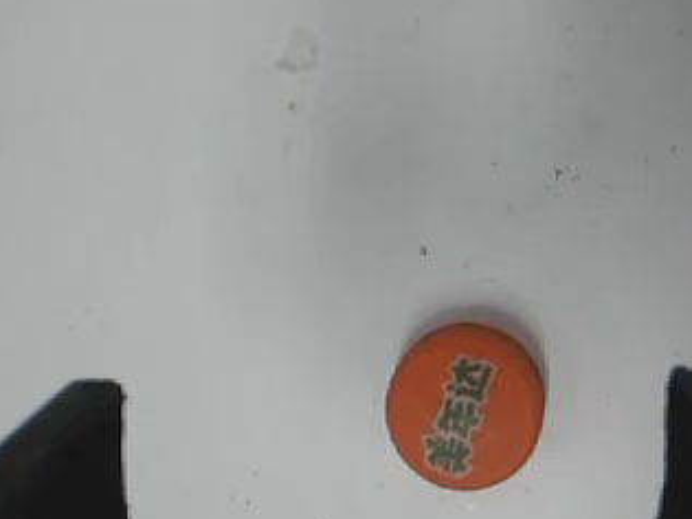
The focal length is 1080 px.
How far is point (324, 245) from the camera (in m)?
0.209
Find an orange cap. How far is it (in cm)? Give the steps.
Position in the image: (469, 388)
Edges: (465, 324), (465, 489)
Size in pixels = 489 − 324 = 165 px
Real size ≈ 3.0 cm
Depth = focal length × real size ÷ size in pixels = 1080 × 3.0 ÷ 165 = 19.6 cm
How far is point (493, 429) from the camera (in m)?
0.196
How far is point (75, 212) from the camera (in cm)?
21.8
